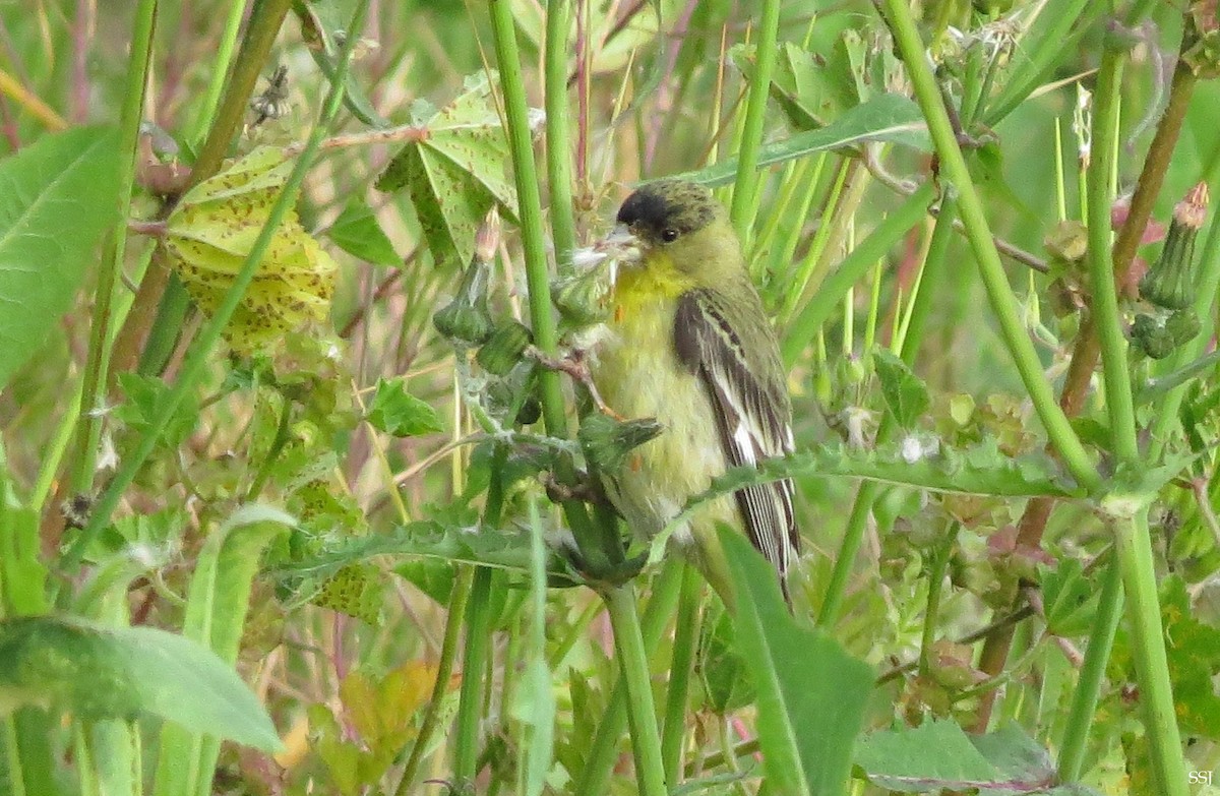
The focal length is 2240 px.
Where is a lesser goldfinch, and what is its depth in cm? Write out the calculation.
Position in the image: (693, 377)
Edges: (660, 183), (730, 597)
Apparent size = sqrt((730 - 660)**2 + (597 - 183)**2) = 420 px
True size ~ 8.3 cm
Distance = focal length * true size / apparent size = 2240 * 8.3 / 420 = 44.3 cm
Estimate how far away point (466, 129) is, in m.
0.347
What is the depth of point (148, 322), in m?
0.356
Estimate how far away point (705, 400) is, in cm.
44.3
